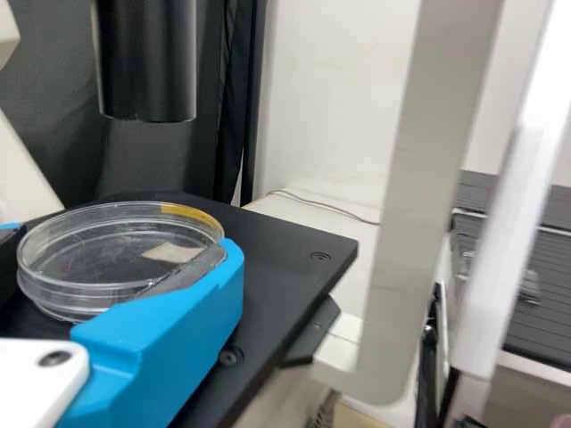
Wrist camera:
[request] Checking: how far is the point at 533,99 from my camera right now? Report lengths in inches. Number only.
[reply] 7.1
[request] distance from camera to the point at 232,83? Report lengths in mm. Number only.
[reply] 1027
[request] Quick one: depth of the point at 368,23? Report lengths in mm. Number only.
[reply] 895
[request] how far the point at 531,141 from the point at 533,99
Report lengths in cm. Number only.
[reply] 1.9
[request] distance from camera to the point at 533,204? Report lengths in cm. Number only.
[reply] 18.3
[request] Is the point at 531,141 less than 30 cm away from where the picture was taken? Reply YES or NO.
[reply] YES
